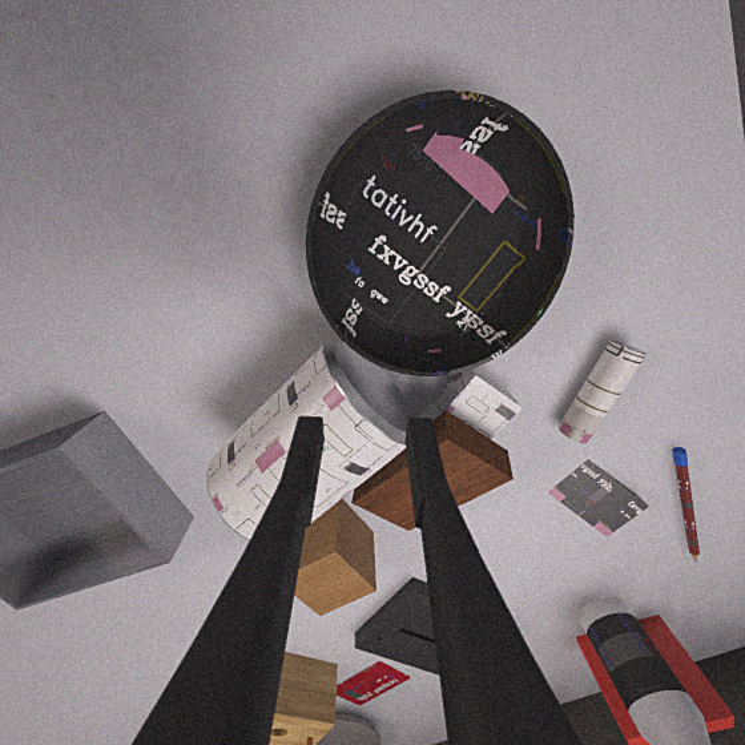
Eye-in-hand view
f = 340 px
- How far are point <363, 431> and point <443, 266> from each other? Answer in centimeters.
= 10.6
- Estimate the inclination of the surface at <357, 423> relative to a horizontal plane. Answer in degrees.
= 11
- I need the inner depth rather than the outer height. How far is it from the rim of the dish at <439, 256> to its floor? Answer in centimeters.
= 2.7
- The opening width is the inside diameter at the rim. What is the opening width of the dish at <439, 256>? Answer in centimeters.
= 12.7
